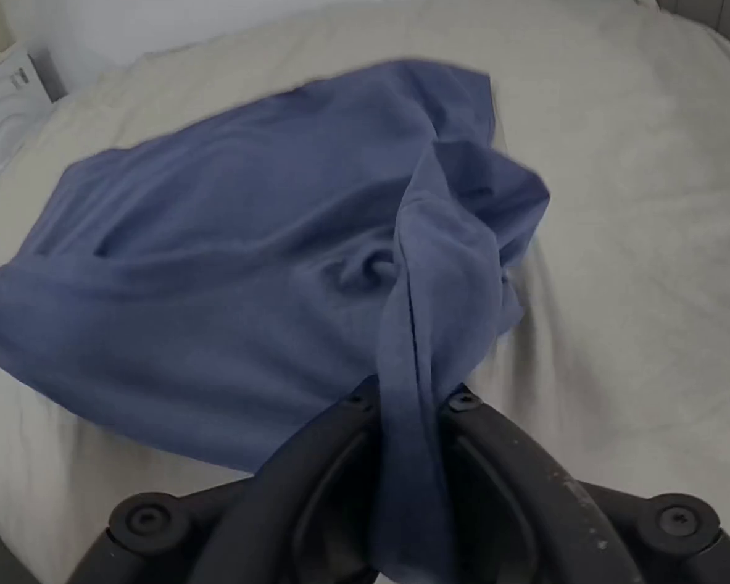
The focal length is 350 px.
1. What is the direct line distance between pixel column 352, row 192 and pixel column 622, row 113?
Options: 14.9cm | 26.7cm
26.7cm
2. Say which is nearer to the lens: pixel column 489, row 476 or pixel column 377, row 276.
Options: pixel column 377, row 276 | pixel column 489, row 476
pixel column 489, row 476
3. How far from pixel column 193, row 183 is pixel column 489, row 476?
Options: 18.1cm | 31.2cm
31.2cm
